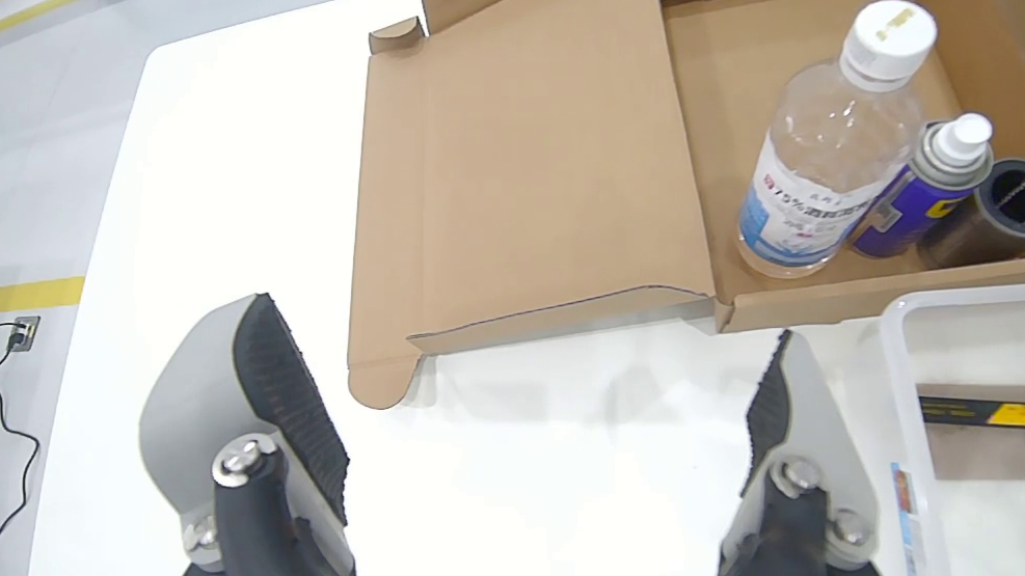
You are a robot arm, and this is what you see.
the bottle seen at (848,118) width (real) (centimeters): 6
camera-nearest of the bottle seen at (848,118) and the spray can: bottle
